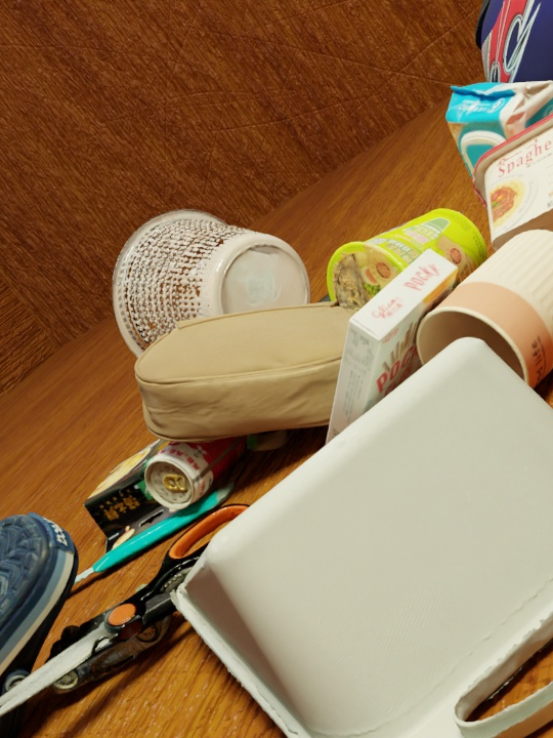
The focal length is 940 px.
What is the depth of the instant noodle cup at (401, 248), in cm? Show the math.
Edge pixels: (326, 281), (482, 235)
Real span ~ 15.0 cm
Apparent span = sqrt((482 - 326)**2 + (281 - 235)**2) = 163 px
Depth = focal length * real span / apparent span = 940 * 15.0 / 163 = 86.5 cm
